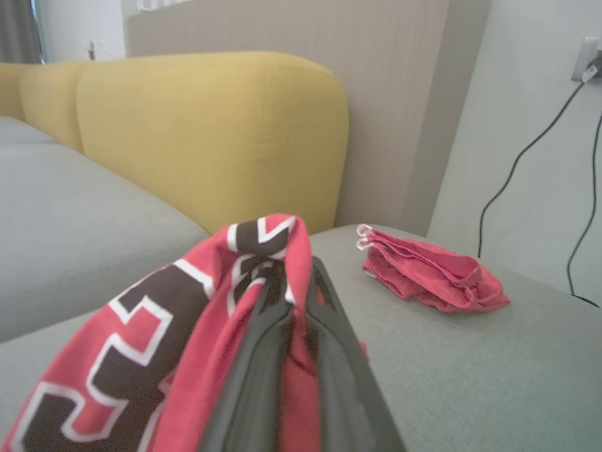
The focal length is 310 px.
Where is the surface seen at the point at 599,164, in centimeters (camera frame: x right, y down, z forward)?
(64.6, -13.4, 64.9)

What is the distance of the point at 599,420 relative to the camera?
0.25m

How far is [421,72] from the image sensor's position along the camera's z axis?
2.135 ft

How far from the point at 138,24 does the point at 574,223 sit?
1787mm

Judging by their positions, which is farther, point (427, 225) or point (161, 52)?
point (161, 52)

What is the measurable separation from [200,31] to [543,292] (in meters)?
1.25

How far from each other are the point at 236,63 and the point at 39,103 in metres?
1.66

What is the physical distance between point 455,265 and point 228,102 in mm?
488

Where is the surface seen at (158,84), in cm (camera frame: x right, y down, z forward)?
(-35.1, -35.0, 75.8)

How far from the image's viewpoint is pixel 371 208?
78.3 cm

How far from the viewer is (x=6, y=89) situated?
75.15 inches

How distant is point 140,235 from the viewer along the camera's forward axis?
1.774 feet

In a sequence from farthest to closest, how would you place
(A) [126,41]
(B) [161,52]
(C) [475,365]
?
1. (A) [126,41]
2. (B) [161,52]
3. (C) [475,365]

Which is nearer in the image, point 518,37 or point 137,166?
point 518,37

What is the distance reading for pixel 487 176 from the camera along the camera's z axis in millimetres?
805

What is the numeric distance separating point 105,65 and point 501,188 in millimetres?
1308

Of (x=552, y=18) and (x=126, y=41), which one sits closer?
(x=552, y=18)

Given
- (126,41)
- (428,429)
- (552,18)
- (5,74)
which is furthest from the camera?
(5,74)

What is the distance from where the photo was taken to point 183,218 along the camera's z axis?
667mm

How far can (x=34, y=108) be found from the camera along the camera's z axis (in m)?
1.69

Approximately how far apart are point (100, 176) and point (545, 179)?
3.712 ft

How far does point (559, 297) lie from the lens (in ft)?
1.44

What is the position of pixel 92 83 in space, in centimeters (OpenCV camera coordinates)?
(-73.3, -50.1, 106.2)
